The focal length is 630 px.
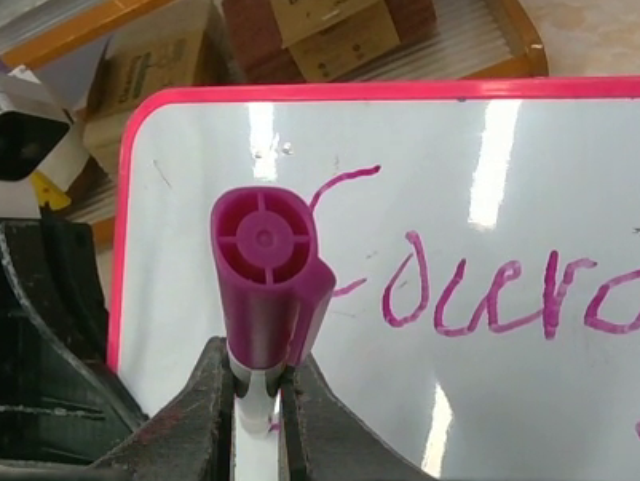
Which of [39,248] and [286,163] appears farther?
[39,248]

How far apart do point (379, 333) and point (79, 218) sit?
40.6cm

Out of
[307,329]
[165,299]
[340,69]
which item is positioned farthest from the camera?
[340,69]

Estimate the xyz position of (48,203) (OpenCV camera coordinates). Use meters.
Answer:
(-0.227, -0.031, 0.510)

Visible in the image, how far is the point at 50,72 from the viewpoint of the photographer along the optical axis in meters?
0.484

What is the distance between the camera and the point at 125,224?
0.818 feet

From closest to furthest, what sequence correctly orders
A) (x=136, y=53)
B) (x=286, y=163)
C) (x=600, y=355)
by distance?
(x=600, y=355)
(x=286, y=163)
(x=136, y=53)

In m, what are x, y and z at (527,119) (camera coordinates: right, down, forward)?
(0.058, -0.034, 0.181)

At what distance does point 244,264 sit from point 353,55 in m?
0.423

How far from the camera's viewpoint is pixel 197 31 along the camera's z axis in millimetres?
508

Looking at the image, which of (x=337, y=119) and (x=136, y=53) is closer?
(x=337, y=119)

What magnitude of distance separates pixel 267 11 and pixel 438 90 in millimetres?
326

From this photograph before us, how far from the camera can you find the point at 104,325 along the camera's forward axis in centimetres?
26.5

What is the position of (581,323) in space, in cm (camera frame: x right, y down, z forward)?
(7.1, 2.3, 17.4)

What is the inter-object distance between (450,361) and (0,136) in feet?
0.638

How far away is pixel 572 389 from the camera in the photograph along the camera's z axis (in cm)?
17.5

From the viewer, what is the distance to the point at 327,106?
209mm

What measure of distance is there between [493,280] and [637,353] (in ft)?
0.136

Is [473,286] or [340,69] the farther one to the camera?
[340,69]

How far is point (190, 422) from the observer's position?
0.093m

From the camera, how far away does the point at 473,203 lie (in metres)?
0.188

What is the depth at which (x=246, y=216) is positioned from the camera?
2.95 inches

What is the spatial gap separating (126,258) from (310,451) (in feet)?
0.600
